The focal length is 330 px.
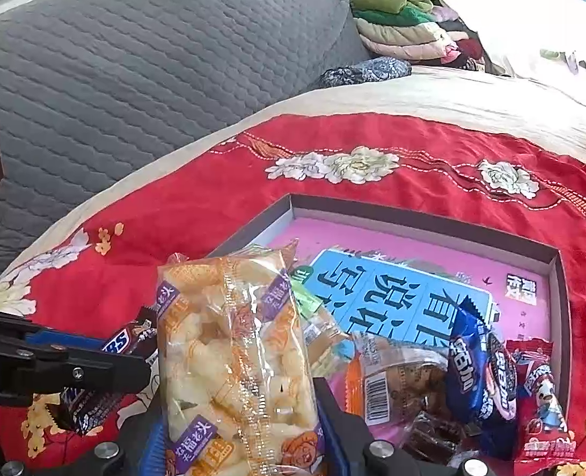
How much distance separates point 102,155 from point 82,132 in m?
0.07

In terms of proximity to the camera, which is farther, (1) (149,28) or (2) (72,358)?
(1) (149,28)

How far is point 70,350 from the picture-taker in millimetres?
106

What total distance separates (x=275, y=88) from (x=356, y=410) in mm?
1105

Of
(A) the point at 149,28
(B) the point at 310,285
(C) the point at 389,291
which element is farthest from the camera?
(A) the point at 149,28

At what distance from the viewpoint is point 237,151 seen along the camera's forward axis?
614mm

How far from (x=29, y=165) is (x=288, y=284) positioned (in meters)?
0.69

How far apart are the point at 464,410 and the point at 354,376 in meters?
0.07

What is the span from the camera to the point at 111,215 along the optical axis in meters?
0.46

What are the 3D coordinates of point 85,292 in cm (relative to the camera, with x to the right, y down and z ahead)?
(-24.0, 5.6, 32.4)

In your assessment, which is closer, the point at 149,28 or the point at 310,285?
the point at 310,285

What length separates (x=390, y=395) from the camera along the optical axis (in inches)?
6.10

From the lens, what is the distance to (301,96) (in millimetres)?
1010

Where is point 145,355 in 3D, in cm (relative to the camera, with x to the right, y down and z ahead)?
(-7.2, 5.6, 14.3)

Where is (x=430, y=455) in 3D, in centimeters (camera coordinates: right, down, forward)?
(7.3, 10.1, 12.7)

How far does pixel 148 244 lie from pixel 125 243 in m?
0.04

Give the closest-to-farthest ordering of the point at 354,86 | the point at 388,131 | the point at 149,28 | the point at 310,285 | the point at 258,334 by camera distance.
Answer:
the point at 258,334
the point at 310,285
the point at 388,131
the point at 149,28
the point at 354,86

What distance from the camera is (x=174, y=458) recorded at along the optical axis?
73 millimetres

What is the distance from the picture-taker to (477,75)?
1228 millimetres

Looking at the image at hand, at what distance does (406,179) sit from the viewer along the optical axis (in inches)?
15.98

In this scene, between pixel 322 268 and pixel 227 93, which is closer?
pixel 322 268

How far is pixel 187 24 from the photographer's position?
788 millimetres

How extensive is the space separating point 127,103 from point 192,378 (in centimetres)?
79.3
